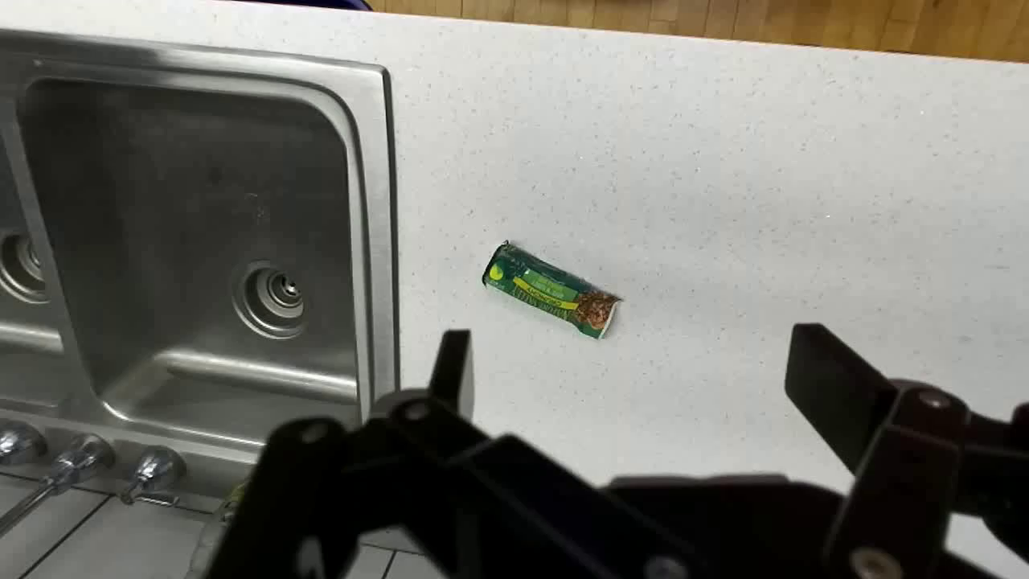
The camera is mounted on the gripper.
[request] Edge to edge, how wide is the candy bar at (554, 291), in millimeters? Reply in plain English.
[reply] The true width of the candy bar at (554, 291) is 43 millimeters.
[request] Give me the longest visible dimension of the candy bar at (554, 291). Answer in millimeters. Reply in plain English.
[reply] The overall length of the candy bar at (554, 291) works out to 130 millimeters.
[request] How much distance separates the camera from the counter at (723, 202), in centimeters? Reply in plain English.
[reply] The counter at (723, 202) has a depth from the camera of 51.7 centimeters.
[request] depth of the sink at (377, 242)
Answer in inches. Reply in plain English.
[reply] The estimated depth of the sink at (377, 242) from the camera is 22.9 inches.
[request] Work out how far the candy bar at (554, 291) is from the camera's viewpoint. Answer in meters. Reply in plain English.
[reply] The camera sees the candy bar at (554, 291) at a depth of 0.550 meters.
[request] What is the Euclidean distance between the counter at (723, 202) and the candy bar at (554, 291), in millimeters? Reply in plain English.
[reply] The counter at (723, 202) and the candy bar at (554, 291) are 171 millimeters apart.
